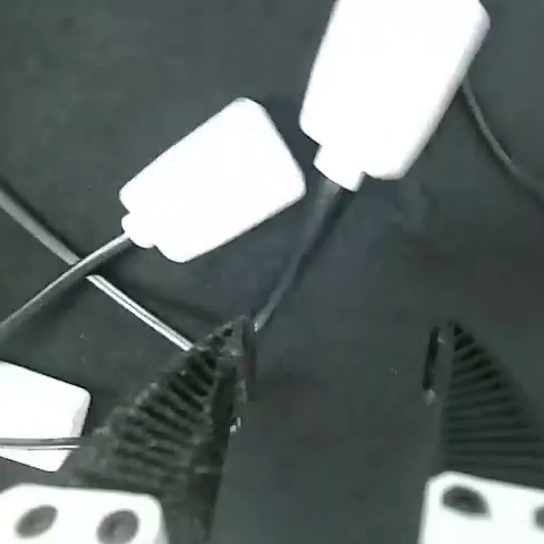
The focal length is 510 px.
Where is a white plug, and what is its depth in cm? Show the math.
Position in the image: (396, 57)
Endpoints: (320, 46), (444, 111)
Size in pixels = sqrt((444 - 320)^2 + (111 - 46)^2) = 140 px
Physical size: about 3.9 cm
Depth = focal length * physical size / size in pixels = 510 * 3.9 / 140 = 14.2 cm
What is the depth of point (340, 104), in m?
0.145
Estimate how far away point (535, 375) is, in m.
0.204
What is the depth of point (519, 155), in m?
0.170
